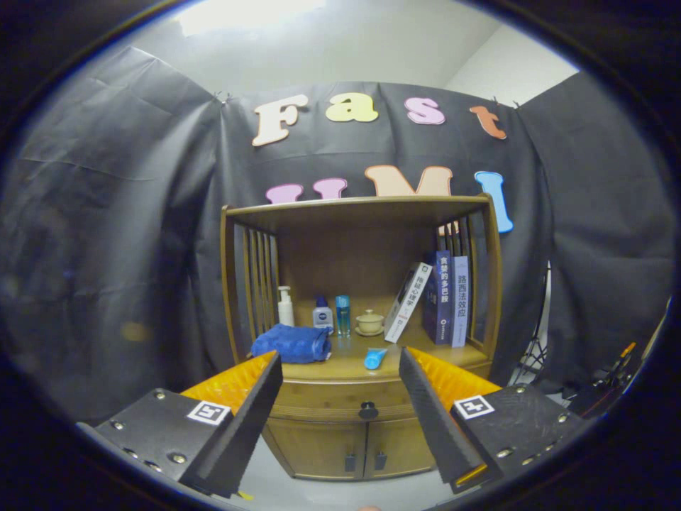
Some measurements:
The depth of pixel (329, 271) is 754 mm.
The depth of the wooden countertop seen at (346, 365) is 456 mm.
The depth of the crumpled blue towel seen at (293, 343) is 466 mm.
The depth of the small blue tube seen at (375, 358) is 437 mm.
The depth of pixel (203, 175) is 764 mm.
